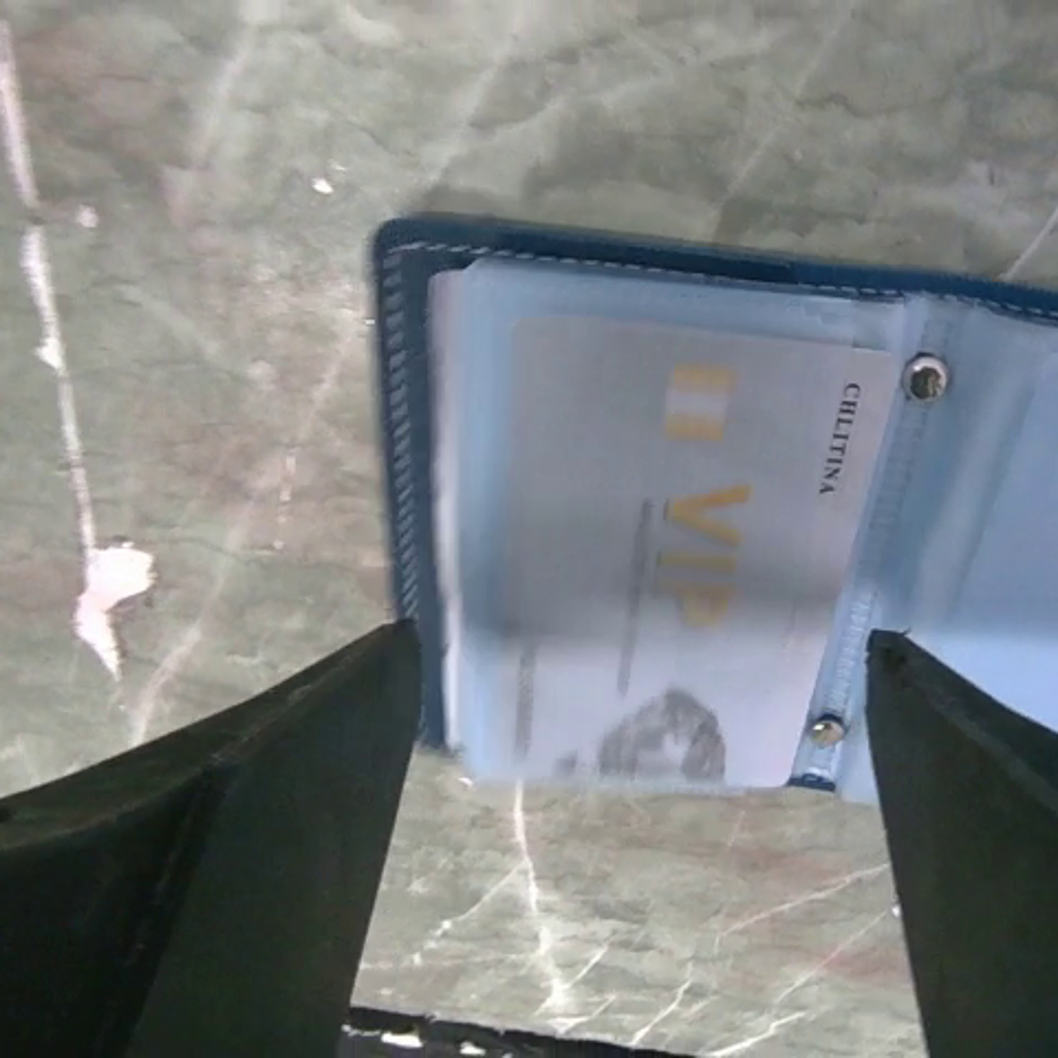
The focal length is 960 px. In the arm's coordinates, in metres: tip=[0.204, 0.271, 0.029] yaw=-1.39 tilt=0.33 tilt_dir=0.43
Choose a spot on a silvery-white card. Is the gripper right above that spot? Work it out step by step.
Silvery-white card: pixel (686, 452)
Going straight down, the gripper lands at: (644, 605)
Offset right in the image ≈ 0.006 m
Offset up in the image ≈ 0.028 m
Image right, in the arm's axes = (cos(yaw), sin(yaw)) = (cos(-1.39), sin(-1.39)) = (0.180, -0.984)
Image up, in the arm's axes = (-sin(yaw), cos(yaw)) = (0.984, 0.180)
Move = offset right * image right + offset up * image up = 0.006 * (0.180, -0.984) + 0.028 * (0.984, 0.180) = (0.029, -0.001) m
Target = tip + move = (0.204, 0.271) + (0.029, -0.001) = (0.233, 0.270) m
Length of the move = sqrt(0.029^2 + (-0.001)^2) = 0.029 m
Lined up (within 0.02 m)? 0.029 >= 0.02, so no
